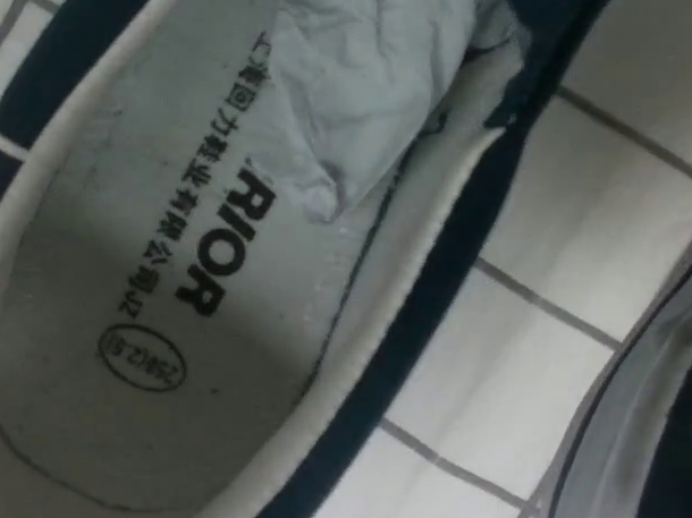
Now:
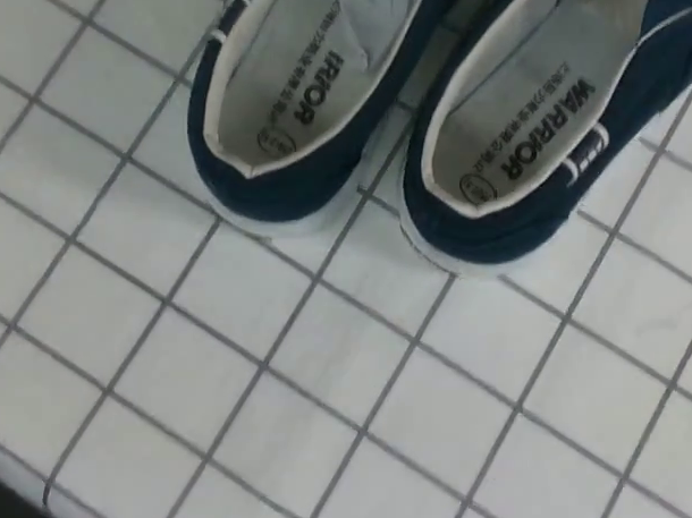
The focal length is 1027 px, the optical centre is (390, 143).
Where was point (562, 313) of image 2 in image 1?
out of view
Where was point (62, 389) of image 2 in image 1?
out of view
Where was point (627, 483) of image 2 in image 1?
out of view
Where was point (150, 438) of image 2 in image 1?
out of view
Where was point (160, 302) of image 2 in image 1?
out of view
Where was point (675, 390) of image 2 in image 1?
out of view
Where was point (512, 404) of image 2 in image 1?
out of view
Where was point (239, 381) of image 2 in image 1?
out of view
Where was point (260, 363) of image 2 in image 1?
out of view
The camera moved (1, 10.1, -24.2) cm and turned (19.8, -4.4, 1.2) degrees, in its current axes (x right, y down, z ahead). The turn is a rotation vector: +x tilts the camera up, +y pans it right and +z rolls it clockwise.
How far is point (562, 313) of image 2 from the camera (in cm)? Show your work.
Same point in image 1: out of view, so can't triangulate
Depth ≈ 42.7 cm
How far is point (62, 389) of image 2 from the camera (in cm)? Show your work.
Same point in image 1: out of view, so can't triangulate
Depth ≈ 42.3 cm
